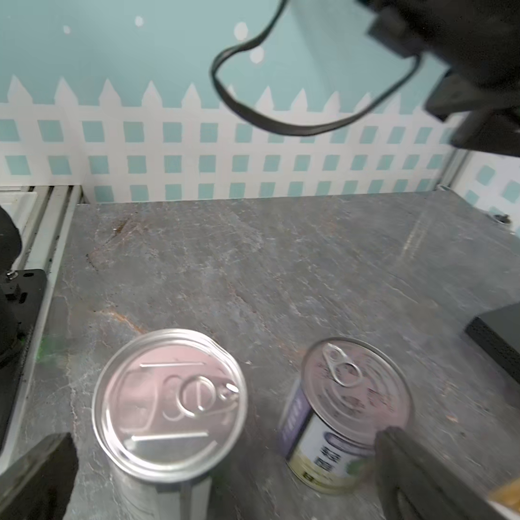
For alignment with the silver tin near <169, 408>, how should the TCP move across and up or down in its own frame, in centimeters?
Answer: 2.8 cm left and 3.8 cm down.
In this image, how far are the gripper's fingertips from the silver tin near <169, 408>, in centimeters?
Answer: Around 6.9 cm.
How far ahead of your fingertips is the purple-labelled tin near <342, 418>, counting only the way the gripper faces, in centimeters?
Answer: Around 8.0 cm.
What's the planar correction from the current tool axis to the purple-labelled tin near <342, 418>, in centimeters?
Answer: 7.4 cm right and 7.6 cm down.
